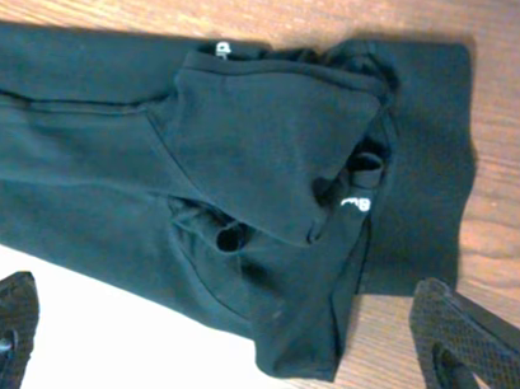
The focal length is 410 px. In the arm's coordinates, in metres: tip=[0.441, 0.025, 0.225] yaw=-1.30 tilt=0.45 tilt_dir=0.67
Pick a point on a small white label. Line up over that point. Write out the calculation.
Small white label: at (360, 202)
Where the gripper would land: (276, 206)
Gap right in the image ~ 0.057 m
Gap up in the image ~ 0.002 m
Image right, in the arm's axes = (cos(yaw), sin(yaw)) = (cos(-1.30), sin(-1.30)) = (0.267, -0.964)
Image up, in the arm's axes = (-sin(yaw), cos(yaw)) = (0.964, 0.267)
Move = gap right * image right + gap up * image up = 0.057 * (0.267, -0.964) + 0.002 * (0.964, 0.267) = (0.017, -0.054) m
Goal = tip + move = (0.441, 0.025) + (0.017, -0.054) = (0.458, -0.029) m
Distance to move = sqrt(0.017**2 + (-0.054)**2) = 0.057 m
Lined up before the move (within 0.02 m)? 0.057 >= 0.02, so no
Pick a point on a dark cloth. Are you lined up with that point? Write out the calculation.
Dark cloth: at (235, 174)
Where the gripper would land: (276, 206)
Gap right in the image ~ -0.029 m
Gap up in the image ~ 0.020 m
Image right, in the arm's axes = (cos(yaw), sin(yaw)) = (cos(-1.30), sin(-1.30)) = (0.267, -0.964)
Image up, in the arm's axes = (-sin(yaw), cos(yaw)) = (0.964, 0.267)
Move = gap right * image right + gap up * image up = -0.029 * (0.267, -0.964) + 0.020 * (0.964, 0.267) = (0.012, 0.033) m
Goal = tip + move = (0.441, 0.025) + (0.012, 0.033) = (0.453, 0.058) m
Distance to move = sqrt(0.012**2 + 0.033**2) = 0.035 m
Lined up (within 0.02 m)? 0.035 >= 0.02, so no
